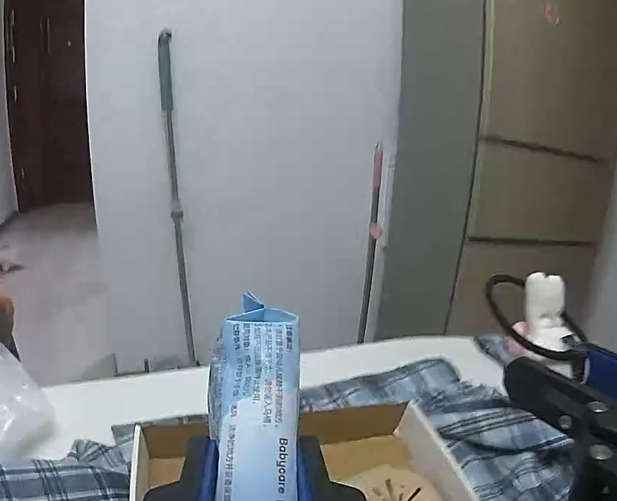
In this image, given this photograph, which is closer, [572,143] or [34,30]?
[572,143]

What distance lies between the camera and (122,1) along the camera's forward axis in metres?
1.104

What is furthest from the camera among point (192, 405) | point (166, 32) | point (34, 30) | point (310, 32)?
point (34, 30)

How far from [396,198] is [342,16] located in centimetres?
61.9

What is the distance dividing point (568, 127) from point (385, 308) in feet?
2.956

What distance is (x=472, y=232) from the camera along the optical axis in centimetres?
108.5

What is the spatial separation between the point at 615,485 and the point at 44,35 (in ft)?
13.946

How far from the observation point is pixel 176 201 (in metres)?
1.326

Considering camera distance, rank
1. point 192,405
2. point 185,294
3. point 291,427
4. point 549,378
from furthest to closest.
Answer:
point 185,294
point 192,405
point 549,378
point 291,427

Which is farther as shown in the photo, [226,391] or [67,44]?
[67,44]

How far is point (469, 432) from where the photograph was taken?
1.284 ft

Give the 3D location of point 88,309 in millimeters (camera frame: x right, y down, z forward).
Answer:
(-1094, 269, 2077)

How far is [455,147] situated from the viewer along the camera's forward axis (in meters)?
1.121

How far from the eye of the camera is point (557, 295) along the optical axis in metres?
0.173

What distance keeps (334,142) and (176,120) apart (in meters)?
0.487

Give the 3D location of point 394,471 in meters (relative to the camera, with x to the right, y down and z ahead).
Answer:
(0.071, 0.167, 0.318)

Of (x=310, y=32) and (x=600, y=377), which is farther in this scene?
(x=310, y=32)

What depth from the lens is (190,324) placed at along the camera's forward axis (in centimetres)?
147.8

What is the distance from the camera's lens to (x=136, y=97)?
121.2 cm

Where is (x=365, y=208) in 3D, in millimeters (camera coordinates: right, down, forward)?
(193, -142, 1520)

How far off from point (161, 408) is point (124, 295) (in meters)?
1.081

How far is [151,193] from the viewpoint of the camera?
1317 millimetres

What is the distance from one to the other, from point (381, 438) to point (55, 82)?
3.972m
